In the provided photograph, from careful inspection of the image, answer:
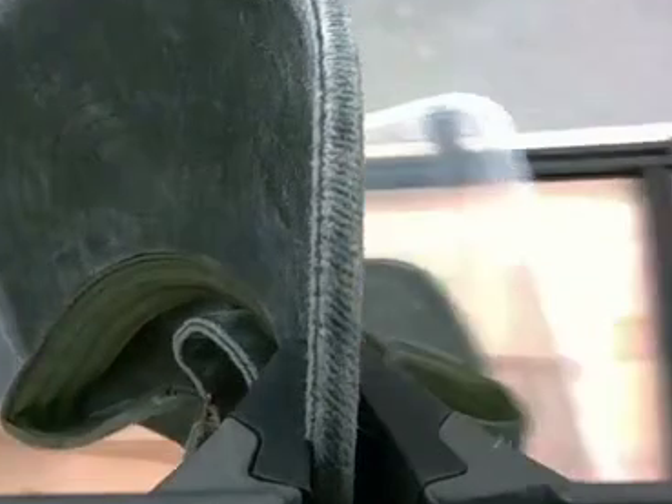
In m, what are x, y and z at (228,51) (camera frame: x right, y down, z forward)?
(-0.023, -0.043, 0.126)

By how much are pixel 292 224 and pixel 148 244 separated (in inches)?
2.25

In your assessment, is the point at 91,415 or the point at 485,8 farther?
the point at 485,8

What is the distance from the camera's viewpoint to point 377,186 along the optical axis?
519 mm

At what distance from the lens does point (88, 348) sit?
161mm

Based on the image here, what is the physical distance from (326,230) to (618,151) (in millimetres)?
447

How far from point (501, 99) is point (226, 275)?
1.432 meters

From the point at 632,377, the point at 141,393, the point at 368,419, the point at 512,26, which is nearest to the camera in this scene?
the point at 368,419

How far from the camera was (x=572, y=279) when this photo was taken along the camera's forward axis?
45.2cm

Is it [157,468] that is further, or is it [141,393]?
[157,468]

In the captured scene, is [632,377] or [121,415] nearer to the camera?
[121,415]

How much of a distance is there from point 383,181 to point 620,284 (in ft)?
0.649

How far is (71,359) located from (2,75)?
0.078 meters

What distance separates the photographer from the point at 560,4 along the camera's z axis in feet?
5.039

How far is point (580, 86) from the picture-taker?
1431 millimetres

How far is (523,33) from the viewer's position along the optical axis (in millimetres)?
1531

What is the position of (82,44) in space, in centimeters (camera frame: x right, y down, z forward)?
(-6.2, -5.1, 14.1)

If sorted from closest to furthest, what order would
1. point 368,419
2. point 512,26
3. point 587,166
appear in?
point 368,419
point 587,166
point 512,26

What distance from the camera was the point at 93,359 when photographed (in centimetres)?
16.3

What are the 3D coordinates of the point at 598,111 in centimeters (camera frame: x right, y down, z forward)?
(58.2, -31.2, 139.4)

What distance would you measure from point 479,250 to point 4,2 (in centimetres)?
39.5

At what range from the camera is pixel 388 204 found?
0.512 m

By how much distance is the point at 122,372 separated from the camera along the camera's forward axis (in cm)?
16.5
